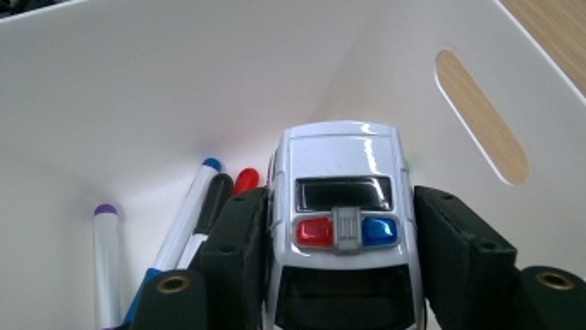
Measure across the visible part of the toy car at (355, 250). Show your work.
Actual span: about 3.3 cm
Edge pixels: (272, 250), (416, 250)
Span in pixels = 416 - 272 = 144 px
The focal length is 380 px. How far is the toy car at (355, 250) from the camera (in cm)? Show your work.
Distance from the camera = focal length * actual span / span in pixels = 380 * 3.3 / 144 = 8.7 cm
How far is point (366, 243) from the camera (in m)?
0.084
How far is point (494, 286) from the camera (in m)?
0.072
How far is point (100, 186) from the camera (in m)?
0.254
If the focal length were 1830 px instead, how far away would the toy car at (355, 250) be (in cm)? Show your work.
Distance from the camera = focal length * actual span / span in pixels = 1830 * 3.3 / 144 = 41.9 cm
